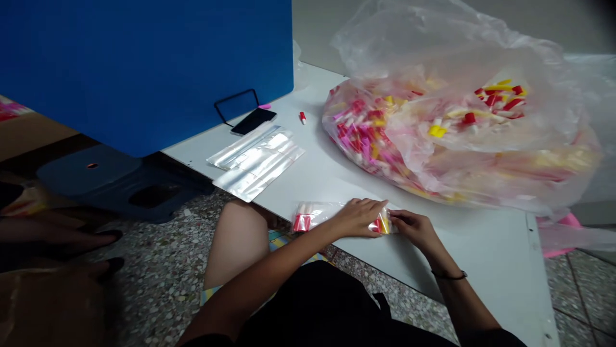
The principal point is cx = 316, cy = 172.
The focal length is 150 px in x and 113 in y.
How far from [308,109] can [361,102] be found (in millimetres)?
261

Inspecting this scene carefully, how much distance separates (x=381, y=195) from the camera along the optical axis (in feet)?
1.32

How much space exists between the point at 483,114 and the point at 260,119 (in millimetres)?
591

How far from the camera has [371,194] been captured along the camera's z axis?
39.7 centimetres

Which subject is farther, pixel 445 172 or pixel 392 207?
pixel 392 207

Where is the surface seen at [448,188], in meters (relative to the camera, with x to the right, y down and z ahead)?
(0.271, 0.043, 0.312)

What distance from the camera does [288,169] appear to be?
1.330 ft

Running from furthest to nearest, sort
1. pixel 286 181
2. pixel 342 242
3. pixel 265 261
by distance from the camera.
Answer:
pixel 286 181, pixel 342 242, pixel 265 261

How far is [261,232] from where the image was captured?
0.37 m

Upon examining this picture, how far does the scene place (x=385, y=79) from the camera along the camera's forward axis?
43.0cm

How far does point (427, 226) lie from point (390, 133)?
250 millimetres

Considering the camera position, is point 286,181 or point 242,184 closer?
point 242,184

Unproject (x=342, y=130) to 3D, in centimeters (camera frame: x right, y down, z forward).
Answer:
(6.7, -14.6, 39.8)

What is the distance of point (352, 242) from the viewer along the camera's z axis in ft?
1.08

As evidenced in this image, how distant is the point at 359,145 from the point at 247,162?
28.3 cm

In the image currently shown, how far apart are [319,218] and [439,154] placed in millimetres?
341

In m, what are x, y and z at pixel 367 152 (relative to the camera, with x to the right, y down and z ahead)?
(0.125, -0.066, 0.377)

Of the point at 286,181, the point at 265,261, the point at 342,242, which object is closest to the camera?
the point at 265,261

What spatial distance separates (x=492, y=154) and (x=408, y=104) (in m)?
0.21

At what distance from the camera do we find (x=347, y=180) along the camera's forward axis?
1.350ft

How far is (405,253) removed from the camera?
12.87 inches

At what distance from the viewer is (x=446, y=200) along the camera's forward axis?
345 millimetres

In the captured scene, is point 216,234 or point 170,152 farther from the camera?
point 170,152
